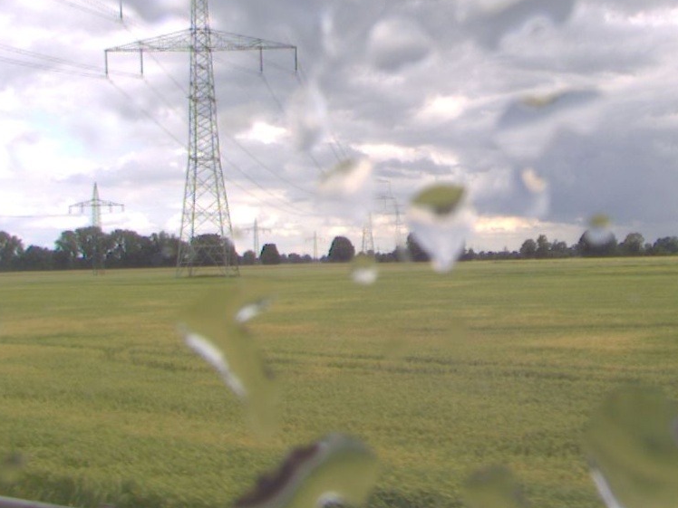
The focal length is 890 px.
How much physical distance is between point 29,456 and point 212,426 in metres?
3.57

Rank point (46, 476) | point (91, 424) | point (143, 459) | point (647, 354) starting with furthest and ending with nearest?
point (647, 354), point (91, 424), point (143, 459), point (46, 476)

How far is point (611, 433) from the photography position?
12.6 metres

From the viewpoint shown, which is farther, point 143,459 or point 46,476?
point 143,459

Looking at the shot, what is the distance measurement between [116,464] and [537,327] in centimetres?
2552

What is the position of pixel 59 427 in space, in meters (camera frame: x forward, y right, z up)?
(14.49, -4.32, -2.64)

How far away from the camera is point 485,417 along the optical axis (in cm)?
1427

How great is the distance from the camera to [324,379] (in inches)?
793

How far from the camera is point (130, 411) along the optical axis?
16.4m

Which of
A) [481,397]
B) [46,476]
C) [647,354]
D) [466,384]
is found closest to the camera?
[46,476]

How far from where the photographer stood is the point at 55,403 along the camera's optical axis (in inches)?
696

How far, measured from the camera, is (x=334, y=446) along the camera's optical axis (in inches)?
493

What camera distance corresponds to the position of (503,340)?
28.6m

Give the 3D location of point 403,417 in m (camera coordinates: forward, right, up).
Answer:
(14.47, 1.07, -2.58)

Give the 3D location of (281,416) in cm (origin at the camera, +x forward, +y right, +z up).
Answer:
(1508, -93, -264)

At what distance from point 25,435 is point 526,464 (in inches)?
288

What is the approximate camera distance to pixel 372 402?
53.6ft

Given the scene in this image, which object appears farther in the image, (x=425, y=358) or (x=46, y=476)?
(x=425, y=358)

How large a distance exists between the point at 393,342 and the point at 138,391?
11.6m

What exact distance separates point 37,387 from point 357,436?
918 centimetres

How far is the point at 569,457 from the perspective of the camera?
11.2m

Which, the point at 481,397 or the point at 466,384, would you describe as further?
the point at 466,384

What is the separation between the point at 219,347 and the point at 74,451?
16504 millimetres
